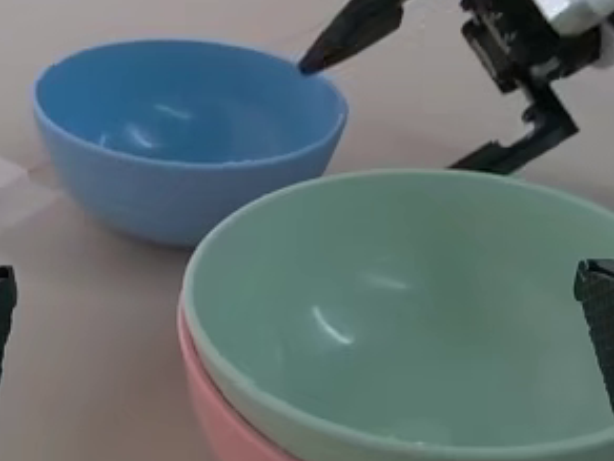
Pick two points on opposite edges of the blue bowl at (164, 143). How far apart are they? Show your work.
Actual size ≈ 11.9 cm
Edges: (45, 143), (337, 143)
Size in pixels = 337 - 45 = 292 px
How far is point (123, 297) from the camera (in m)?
0.33
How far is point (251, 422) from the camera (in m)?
0.20
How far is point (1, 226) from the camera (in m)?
0.37
